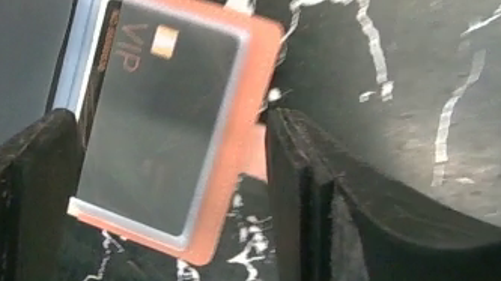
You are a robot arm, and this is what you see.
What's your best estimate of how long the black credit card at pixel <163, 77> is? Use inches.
3.4 in end to end.
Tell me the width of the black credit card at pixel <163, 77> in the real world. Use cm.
Maybe 5.4 cm.
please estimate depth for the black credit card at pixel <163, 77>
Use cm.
The camera is 22.7 cm from the black credit card at pixel <163, 77>.
